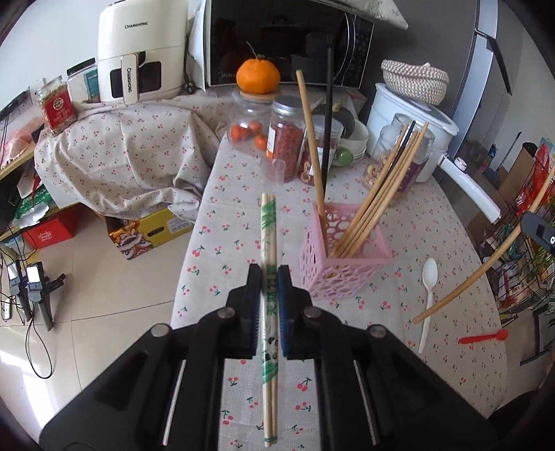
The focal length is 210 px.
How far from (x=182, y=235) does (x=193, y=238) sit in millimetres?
400

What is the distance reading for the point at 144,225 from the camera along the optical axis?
52.4cm

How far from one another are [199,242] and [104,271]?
1.703 ft

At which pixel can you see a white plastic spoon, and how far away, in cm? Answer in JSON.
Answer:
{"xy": [427, 298], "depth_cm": 24.2}

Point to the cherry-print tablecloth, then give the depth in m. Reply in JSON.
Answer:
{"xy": [236, 222], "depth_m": 0.312}

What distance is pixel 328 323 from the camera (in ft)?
0.228

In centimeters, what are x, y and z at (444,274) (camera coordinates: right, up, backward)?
(31.6, -10.3, -27.5)

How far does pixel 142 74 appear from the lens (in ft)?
1.096

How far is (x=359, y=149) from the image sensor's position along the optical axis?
390mm

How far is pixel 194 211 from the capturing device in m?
0.566

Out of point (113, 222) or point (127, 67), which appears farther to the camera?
point (113, 222)

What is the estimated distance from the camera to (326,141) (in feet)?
0.544

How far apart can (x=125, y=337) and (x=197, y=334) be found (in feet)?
1.933

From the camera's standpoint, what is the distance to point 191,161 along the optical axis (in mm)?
488

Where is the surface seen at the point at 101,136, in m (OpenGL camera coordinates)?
(-0.382, 0.187, -0.352)

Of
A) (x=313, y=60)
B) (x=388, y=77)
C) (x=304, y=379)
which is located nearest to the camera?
(x=304, y=379)

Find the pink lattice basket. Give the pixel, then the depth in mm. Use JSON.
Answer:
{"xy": [343, 260], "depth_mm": 174}

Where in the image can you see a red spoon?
(484,337)

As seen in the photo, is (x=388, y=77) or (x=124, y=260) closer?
(x=388, y=77)

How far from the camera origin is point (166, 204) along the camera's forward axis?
0.546 m

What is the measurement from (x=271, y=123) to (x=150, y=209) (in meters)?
0.421
